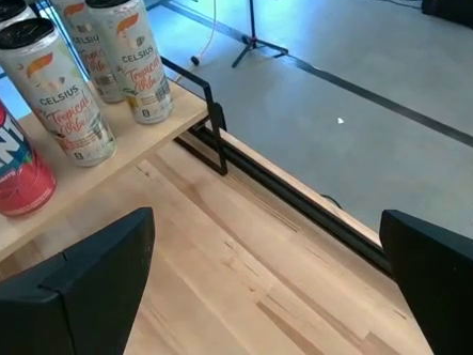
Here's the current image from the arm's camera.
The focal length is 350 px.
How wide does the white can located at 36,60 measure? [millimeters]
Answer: 57 mm.
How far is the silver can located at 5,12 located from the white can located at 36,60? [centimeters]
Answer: 9.5 cm.
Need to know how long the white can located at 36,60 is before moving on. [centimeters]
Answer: 16.0 cm.
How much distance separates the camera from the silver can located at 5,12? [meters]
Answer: 0.344 m.
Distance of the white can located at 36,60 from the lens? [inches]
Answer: 11.8 in.
